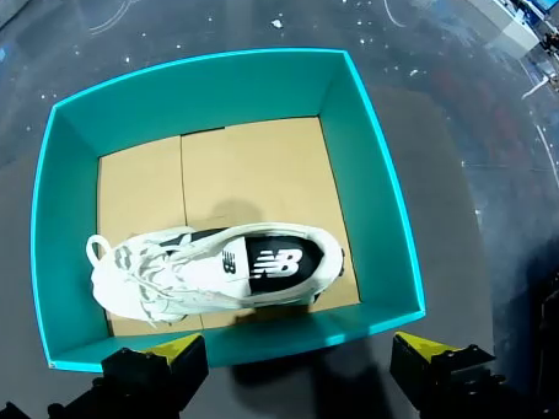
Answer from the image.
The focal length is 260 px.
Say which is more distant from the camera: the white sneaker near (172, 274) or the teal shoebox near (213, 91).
The more distant is the teal shoebox.
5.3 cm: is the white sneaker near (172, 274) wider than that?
yes
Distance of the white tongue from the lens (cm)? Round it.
Roughly 22 cm from the viewpoint.
